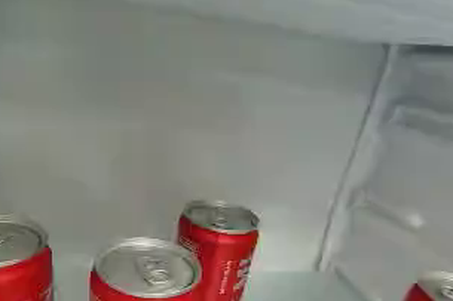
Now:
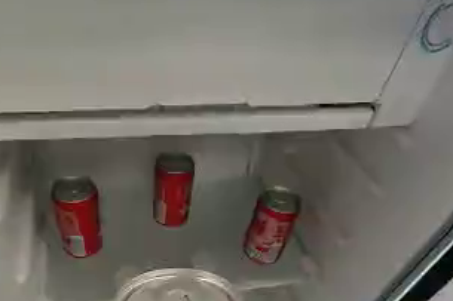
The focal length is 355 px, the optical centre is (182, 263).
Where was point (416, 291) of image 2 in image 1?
out of view
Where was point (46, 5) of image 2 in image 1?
out of view
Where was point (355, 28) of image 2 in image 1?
out of view
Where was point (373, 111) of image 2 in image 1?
out of view
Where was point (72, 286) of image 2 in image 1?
out of view
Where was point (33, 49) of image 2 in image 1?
out of view
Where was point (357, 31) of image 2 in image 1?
out of view
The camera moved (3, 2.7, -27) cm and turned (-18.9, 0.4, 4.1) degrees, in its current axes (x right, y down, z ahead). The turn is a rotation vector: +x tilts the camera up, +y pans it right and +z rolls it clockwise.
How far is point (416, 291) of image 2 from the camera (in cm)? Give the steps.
In image 1: out of view, so can't triangulate
Depth: about 37.6 cm
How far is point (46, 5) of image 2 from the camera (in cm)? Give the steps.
In image 1: out of view, so can't triangulate
Depth: about 20.2 cm
